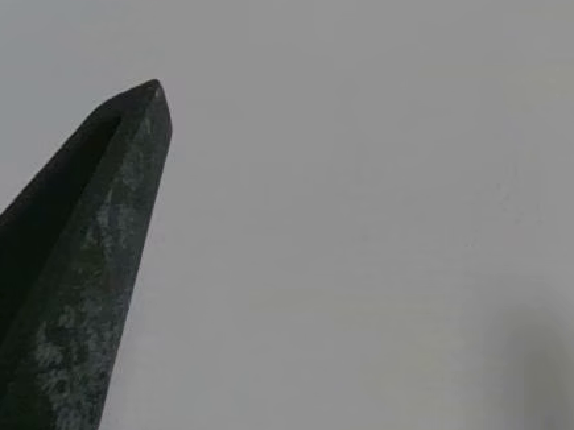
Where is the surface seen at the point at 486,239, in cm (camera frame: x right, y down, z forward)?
(5.0, 0.6, 20.8)

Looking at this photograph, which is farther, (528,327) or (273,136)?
(273,136)

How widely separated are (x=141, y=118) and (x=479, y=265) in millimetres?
113

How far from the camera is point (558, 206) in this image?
208 mm

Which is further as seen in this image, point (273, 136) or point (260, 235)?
point (273, 136)

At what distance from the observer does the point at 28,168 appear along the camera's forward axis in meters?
0.26

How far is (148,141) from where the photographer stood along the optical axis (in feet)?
0.38

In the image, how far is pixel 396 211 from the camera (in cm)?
22.0

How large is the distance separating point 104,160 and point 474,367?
0.11 m

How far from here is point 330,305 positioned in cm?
20.7

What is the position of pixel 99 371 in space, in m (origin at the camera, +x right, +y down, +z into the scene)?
(-0.020, 0.017, 0.100)

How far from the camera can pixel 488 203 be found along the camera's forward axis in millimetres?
214

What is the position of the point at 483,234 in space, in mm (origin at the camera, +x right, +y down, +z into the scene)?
(49, 5, 209)

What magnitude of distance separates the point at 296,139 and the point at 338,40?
4.5 centimetres

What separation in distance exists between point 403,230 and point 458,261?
0.70 inches

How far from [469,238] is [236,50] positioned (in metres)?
0.11

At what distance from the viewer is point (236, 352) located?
0.671 feet

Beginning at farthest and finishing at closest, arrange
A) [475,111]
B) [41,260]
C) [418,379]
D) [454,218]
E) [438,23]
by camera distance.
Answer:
[438,23] > [475,111] > [454,218] > [418,379] > [41,260]

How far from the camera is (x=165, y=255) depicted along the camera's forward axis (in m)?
0.23

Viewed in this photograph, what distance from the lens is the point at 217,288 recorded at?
0.22 m

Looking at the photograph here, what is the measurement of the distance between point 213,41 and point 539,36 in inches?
4.17

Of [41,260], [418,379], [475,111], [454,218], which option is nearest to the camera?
[41,260]

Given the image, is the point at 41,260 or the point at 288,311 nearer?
the point at 41,260
